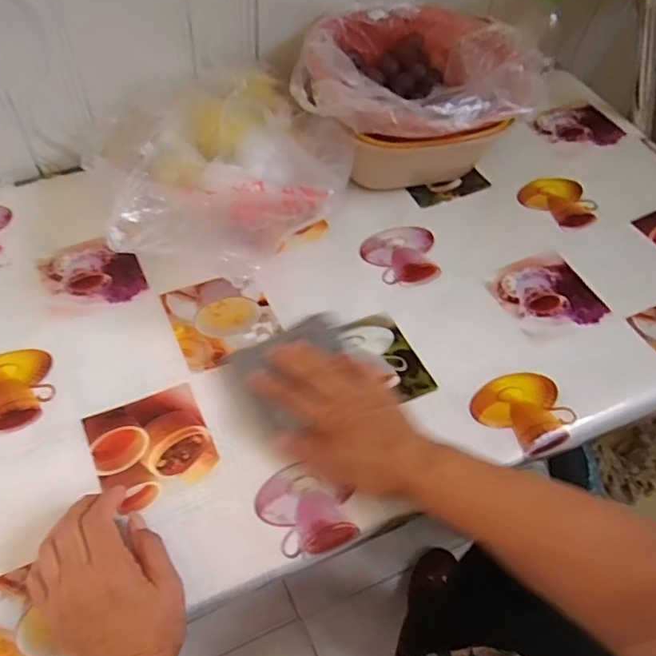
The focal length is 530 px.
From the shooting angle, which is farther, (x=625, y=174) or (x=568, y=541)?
(x=625, y=174)

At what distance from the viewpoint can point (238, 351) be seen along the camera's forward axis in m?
0.488

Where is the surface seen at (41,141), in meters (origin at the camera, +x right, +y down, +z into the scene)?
(-0.319, -0.204, 0.570)

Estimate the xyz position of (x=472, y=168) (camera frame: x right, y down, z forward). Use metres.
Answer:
(0.166, -0.186, 0.676)

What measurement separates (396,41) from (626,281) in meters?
0.380

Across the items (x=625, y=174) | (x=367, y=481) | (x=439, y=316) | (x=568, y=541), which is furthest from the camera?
(x=625, y=174)

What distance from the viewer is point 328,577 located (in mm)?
850

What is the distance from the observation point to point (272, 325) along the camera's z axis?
519 millimetres

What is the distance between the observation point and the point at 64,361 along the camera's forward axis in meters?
0.467

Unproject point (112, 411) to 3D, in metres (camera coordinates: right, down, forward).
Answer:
(-0.194, 0.075, 0.446)

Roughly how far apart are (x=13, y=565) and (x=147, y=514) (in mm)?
106

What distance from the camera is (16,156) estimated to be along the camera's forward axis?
571 millimetres

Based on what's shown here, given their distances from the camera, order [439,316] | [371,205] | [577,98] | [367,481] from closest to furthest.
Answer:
1. [367,481]
2. [439,316]
3. [371,205]
4. [577,98]

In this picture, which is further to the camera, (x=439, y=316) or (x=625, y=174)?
(x=625, y=174)

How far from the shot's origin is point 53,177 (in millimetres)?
601

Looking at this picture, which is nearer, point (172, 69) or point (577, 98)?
point (172, 69)

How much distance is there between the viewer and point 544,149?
73.4 cm

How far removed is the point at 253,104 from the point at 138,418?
1.025ft

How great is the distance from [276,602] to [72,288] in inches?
23.84

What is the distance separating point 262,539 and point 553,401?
0.289m

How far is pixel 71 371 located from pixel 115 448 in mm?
91

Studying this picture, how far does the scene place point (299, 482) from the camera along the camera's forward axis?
42.5cm

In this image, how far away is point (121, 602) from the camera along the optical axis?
1.047 ft
